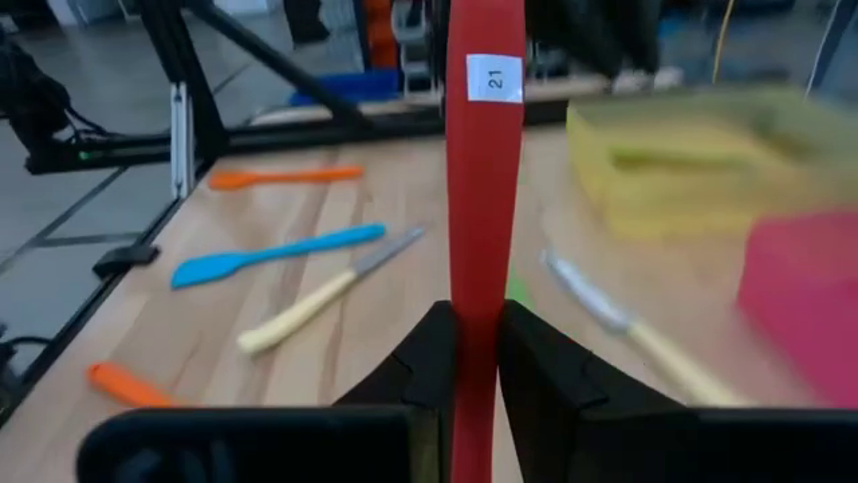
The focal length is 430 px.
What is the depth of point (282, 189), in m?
0.534
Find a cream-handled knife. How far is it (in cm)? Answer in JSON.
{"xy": [258, 340], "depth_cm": 32.7}
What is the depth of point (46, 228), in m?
2.121
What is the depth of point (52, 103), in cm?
59.2
